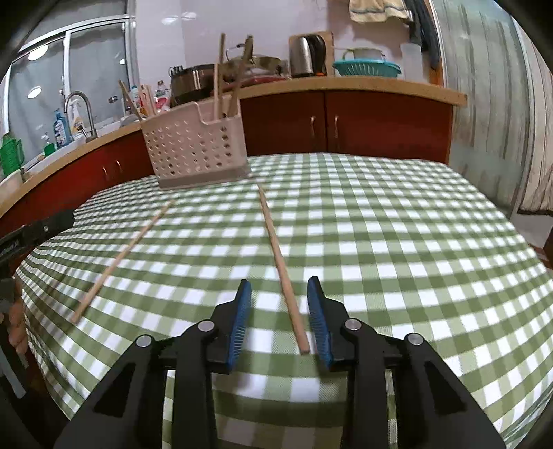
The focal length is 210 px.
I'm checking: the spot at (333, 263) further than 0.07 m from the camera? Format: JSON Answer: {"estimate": true}
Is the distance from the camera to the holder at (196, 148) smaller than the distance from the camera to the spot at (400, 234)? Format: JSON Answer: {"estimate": false}
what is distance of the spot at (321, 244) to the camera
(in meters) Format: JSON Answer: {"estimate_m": 0.184}
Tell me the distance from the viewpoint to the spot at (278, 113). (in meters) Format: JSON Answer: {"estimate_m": 0.608}
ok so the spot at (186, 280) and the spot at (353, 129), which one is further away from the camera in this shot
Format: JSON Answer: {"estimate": "spot at (353, 129)"}
